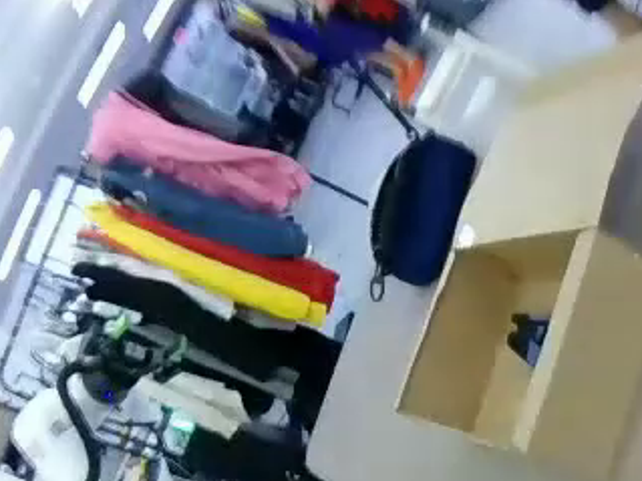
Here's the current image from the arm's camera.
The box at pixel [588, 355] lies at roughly 0.51 meters from the camera.
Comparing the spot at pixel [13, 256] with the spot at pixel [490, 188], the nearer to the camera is the spot at pixel [490, 188].
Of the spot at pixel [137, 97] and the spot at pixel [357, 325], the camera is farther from the spot at pixel [137, 97].
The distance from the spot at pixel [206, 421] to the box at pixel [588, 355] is 1.76 meters.
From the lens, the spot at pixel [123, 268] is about 2.08 meters away.
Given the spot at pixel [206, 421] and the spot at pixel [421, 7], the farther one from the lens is the spot at pixel [421, 7].
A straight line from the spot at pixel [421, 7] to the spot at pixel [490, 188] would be 3.81 meters long.
